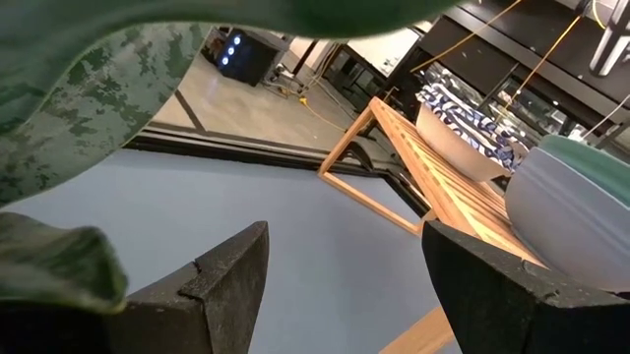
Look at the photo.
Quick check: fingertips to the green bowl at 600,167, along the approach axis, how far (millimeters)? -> It's 127 mm.
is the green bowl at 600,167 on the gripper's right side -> yes
